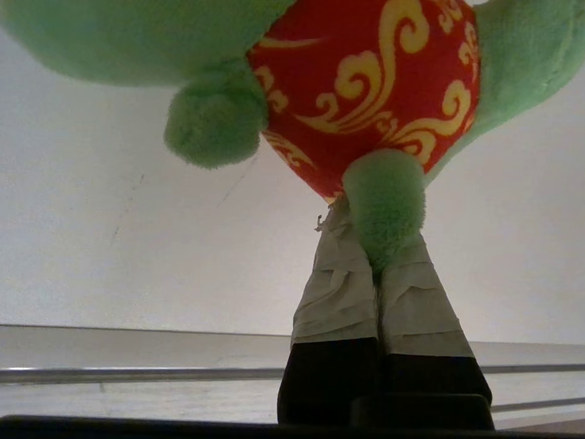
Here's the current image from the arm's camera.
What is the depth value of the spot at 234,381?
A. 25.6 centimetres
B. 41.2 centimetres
A
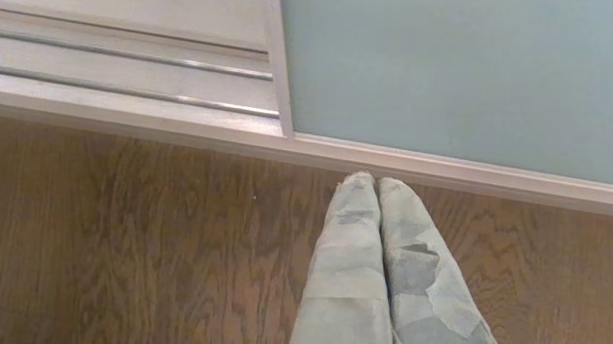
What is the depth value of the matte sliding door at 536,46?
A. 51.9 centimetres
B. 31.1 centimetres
B
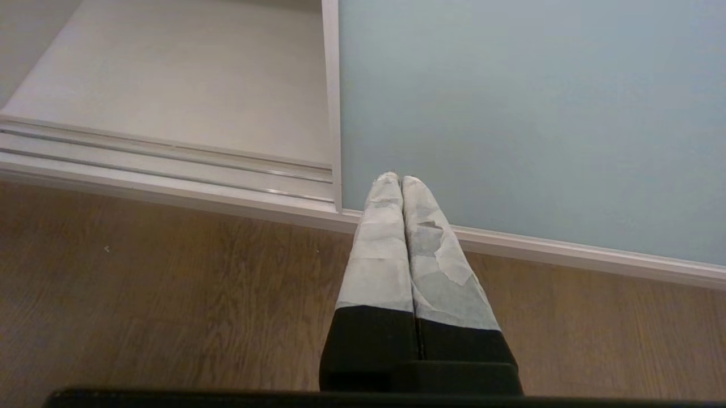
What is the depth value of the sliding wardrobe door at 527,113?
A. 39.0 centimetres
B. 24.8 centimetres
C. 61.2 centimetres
A
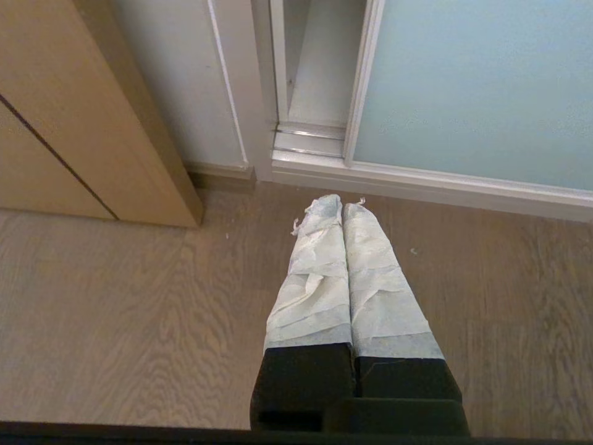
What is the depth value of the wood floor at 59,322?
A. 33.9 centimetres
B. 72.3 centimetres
B
